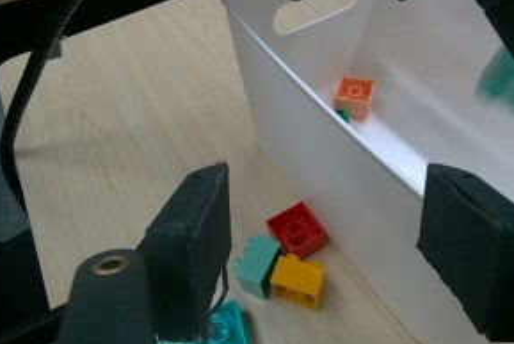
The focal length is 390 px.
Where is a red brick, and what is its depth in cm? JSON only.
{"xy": [297, 229], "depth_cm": 28.5}
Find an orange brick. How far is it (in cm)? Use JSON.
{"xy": [354, 95], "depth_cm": 34.5}
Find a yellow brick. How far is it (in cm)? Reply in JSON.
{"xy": [299, 278], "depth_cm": 24.5}
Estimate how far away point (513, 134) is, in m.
0.306
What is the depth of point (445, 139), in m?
0.336
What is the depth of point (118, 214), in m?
0.319
